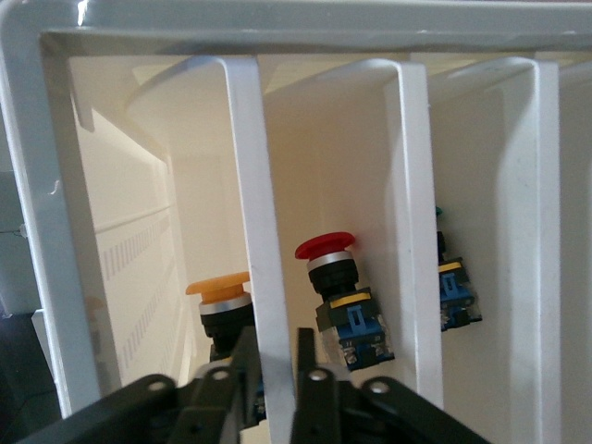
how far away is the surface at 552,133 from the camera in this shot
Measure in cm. Roughly 16.0 cm.
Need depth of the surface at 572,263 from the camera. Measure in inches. That's 8.7 in.
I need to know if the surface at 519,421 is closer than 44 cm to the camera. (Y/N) Y
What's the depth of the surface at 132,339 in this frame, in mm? 194 mm, roughly.
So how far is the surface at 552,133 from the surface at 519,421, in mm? Around 149 mm.
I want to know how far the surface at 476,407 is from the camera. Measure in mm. 222 mm, roughly.
